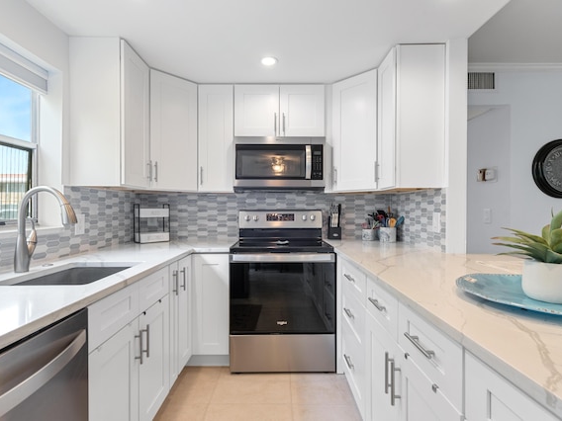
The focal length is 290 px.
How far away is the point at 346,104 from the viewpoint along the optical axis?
2310mm

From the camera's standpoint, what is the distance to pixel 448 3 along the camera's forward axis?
1.53 m

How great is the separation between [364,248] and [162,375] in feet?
4.94

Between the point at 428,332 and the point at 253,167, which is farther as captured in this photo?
the point at 253,167

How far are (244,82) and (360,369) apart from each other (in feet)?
7.23

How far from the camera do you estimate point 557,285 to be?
79 cm

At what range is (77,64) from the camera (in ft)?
5.85

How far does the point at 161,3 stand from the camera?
4.85ft

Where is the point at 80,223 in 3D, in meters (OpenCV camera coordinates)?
(-1.32, 0.09, 1.87)

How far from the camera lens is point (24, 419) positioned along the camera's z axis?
2.35 feet

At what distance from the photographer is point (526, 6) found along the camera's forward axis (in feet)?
5.65

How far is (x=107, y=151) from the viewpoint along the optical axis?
1.81 metres

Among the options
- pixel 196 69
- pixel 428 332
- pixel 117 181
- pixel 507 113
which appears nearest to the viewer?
pixel 428 332

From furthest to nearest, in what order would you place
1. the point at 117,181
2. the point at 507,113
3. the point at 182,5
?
the point at 507,113
the point at 117,181
the point at 182,5

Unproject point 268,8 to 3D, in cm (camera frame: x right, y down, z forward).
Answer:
(-7, -107, 153)

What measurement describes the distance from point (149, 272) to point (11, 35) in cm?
133

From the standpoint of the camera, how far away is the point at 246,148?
2338mm

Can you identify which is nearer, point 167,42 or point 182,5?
point 182,5

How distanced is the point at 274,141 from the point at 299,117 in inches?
11.3

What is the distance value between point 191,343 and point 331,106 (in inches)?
84.7

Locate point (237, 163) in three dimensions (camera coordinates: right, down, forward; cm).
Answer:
(-35, -38, 233)

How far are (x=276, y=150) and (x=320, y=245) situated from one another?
837 millimetres
